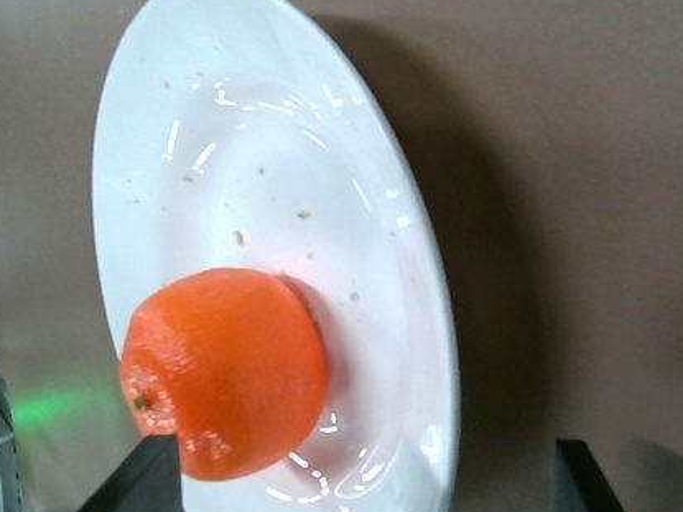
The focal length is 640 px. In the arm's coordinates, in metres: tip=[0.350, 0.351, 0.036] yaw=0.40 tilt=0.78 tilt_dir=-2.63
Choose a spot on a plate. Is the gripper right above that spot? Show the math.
Plate: at (247, 148)
Going straight down, the gripper lands at: (429, 422)
Gap right in the picture ≈ -0.109 m
Gap up in the picture ≈ 0.070 m
Picture right, in the arm's axes = (cos(yaw), sin(yaw)) = (cos(0.40), sin(0.40)) = (0.921, 0.389)
Picture up, in the arm's axes = (-sin(yaw), cos(yaw)) = (-0.389, 0.921)
Move = gap right * picture right + gap up * picture up = -0.109 * (0.921, 0.389) + 0.070 * (-0.389, 0.921) = (-0.128, 0.022) m
Goal = tip + move = (0.350, 0.351) + (-0.128, 0.022) = (0.222, 0.373) m
Length of the move = sqrt((-0.128)^2 + 0.022^2) = 0.130 m
Lined up (within 0.02 m)? 0.130 >= 0.02, so no
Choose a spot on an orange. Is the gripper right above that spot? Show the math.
Orange: at (224, 354)
Going straight down, the gripper lands at: (429, 422)
Gap right in the picture ≈ -0.071 m
Gap up in the picture ≈ 0.007 m
Picture right, in the arm's axes = (cos(yaw), sin(yaw)) = (cos(0.40), sin(0.40)) = (0.921, 0.389)
Picture up, in the arm's axes = (-sin(yaw), cos(yaw)) = (-0.389, 0.921)
Move = gap right * picture right + gap up * picture up = -0.071 * (0.921, 0.389) + 0.007 * (-0.389, 0.921) = (-0.068, -0.021) m
Goal = tip + move = (0.350, 0.351) + (-0.068, -0.021) = (0.282, 0.330) m
Length of the move = sqrt((-0.068)^2 + (-0.021)^2) = 0.071 m
Lined up (within 0.02 m)? 0.071 >= 0.02, so no
